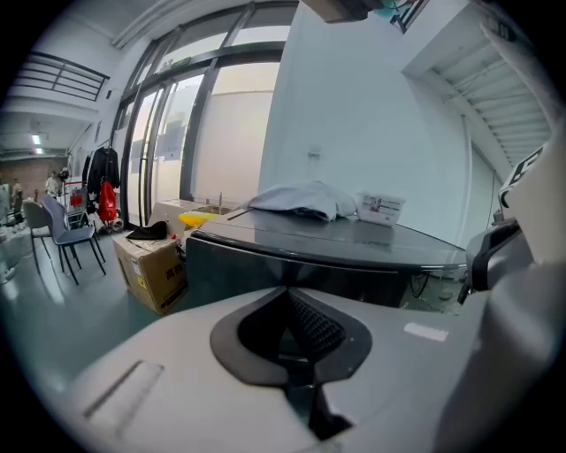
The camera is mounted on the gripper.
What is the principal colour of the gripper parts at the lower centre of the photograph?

The gripper parts are black.

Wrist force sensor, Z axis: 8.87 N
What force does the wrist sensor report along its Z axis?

The wrist sensor reports a force of 8.87 N along its Z axis.

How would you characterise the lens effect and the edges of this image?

Wide fisheye distortion with dark, vignetted corners.

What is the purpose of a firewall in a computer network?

A firewall monitors and filters network traffic according to security rules in order to block unauthorised access.

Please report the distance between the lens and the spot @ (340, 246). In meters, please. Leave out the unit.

0.132

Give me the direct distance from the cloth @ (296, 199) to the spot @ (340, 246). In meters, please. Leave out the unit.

0.169

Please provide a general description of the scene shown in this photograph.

The photograph shows an indoor space with a dark, shiny table on which a light grey cloth and a small white container rest. To the left are cardboard boxes, chairs, hanging garments and tall framed glazing, while a plain pale wall rises behind the table. Parts of the robot occupy the foreground.

